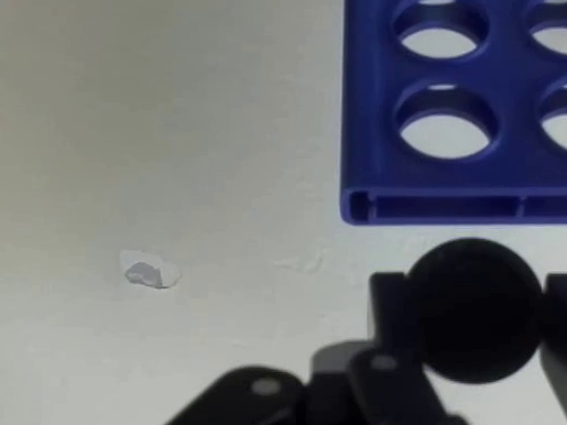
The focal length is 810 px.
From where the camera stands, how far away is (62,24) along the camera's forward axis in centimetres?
31.3

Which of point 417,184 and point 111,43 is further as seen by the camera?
point 111,43

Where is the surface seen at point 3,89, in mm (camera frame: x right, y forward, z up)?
(-97, 290, 43)

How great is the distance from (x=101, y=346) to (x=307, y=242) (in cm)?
9.2

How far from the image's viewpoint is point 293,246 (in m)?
0.31

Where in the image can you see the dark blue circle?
[475, 313]

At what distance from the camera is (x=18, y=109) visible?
28.9 cm

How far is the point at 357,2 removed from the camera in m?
0.21

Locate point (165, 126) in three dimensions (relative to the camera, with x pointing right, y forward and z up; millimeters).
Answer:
(-44, 312, 33)

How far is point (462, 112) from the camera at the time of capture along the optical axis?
198mm

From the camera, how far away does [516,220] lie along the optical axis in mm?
187

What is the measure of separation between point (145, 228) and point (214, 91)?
71 mm

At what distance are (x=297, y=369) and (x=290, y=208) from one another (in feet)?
0.21

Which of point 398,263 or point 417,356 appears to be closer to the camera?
point 417,356

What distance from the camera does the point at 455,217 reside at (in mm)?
186

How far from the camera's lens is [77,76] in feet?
1.00

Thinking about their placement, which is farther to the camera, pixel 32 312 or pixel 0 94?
pixel 0 94

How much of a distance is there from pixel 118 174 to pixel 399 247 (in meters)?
0.12
